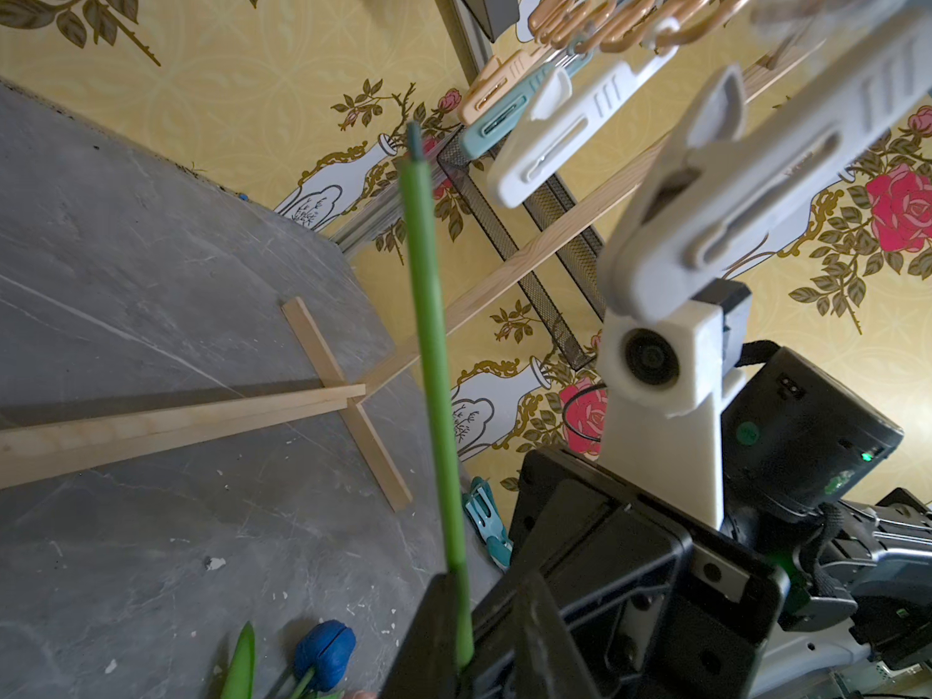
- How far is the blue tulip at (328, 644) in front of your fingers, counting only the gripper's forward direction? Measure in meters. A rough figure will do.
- approximately 0.11 m
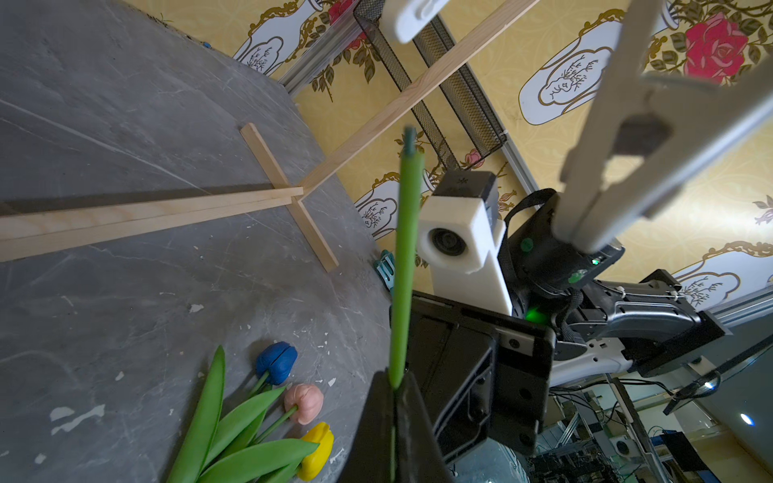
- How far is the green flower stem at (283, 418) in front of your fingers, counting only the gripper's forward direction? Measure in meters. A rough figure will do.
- approximately 0.10 m
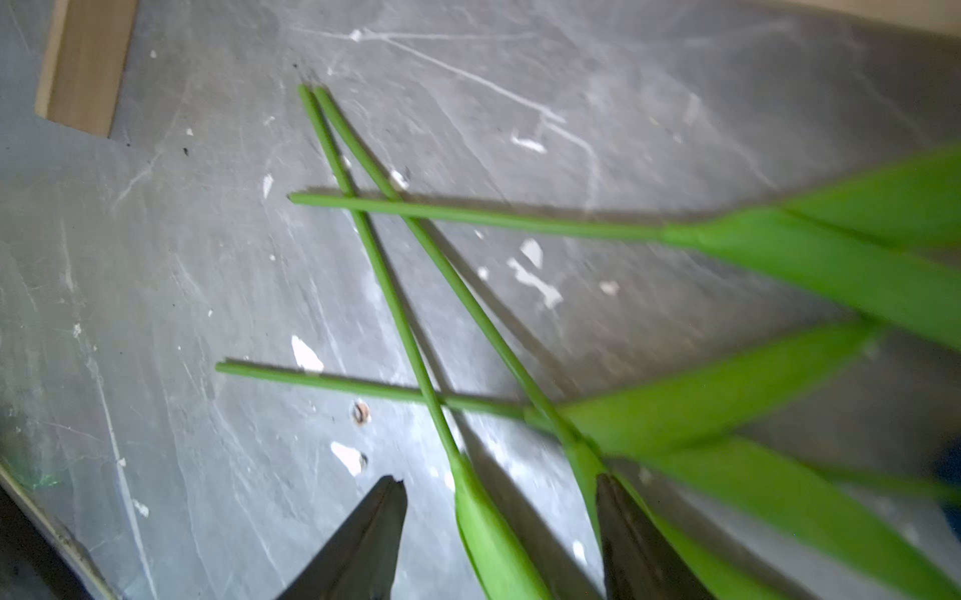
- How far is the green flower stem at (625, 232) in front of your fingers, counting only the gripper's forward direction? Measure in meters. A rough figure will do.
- approximately 0.06 m
